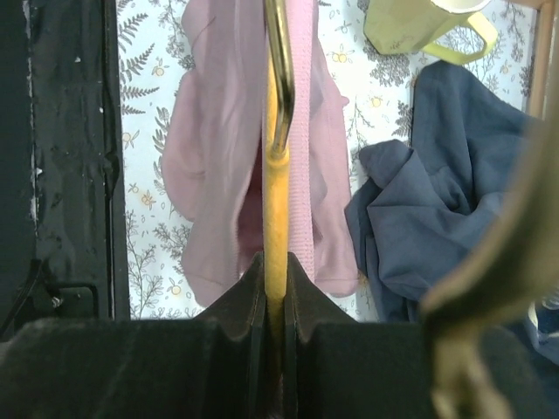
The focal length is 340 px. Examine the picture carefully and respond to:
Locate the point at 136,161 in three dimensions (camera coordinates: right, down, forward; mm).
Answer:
(-142, -51, 338)

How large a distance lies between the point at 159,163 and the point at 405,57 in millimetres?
298

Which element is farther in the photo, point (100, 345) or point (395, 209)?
point (395, 209)

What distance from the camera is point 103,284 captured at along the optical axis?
338 millimetres

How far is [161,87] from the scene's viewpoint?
13.39 inches

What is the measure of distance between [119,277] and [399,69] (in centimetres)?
37.7

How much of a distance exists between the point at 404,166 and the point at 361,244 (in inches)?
3.86

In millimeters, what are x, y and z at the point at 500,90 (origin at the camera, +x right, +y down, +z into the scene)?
(270, -150, 414)

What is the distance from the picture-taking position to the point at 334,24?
37.2 centimetres

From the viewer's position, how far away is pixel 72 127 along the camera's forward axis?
1.077 ft

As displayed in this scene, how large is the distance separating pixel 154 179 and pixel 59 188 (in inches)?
3.48

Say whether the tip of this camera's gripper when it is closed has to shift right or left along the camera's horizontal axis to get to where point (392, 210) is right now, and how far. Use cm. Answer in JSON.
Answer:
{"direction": "right", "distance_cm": 11.0}

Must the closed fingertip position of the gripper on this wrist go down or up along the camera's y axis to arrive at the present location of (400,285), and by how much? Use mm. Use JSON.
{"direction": "down", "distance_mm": 49}

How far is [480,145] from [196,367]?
42.6cm

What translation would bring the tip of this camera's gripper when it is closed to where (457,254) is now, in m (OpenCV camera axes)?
(0.159, 0.017, 0.153)

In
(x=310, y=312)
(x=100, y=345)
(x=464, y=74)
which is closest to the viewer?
(x=100, y=345)

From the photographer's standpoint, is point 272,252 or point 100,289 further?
point 100,289

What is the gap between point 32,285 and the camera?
0.323m

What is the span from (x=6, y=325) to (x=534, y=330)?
0.442 m

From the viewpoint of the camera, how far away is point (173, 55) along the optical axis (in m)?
0.341

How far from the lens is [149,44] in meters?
0.337

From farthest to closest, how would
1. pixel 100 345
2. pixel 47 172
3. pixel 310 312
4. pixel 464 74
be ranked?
pixel 464 74 > pixel 47 172 > pixel 310 312 > pixel 100 345

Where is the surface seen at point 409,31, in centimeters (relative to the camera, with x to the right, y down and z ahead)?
(12.1, -17.0, 31.8)

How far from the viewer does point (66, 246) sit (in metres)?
0.330

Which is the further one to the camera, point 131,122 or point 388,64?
point 388,64

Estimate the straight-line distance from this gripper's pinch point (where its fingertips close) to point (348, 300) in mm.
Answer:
260

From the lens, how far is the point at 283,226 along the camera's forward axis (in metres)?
0.095
